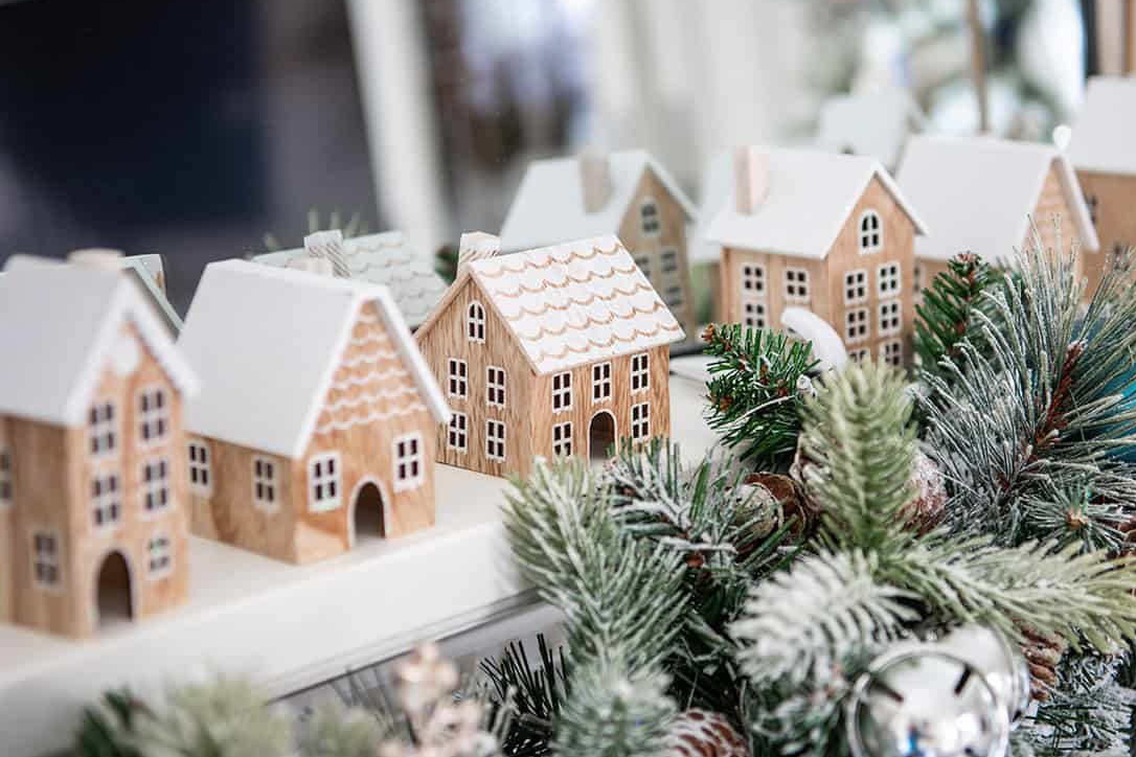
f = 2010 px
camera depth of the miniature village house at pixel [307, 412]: 27.8in
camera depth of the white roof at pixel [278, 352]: 28.5in
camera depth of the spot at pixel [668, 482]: 29.8in
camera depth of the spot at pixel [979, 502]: 31.4in
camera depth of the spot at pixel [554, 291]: 31.6in
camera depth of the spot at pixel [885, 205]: 36.5in
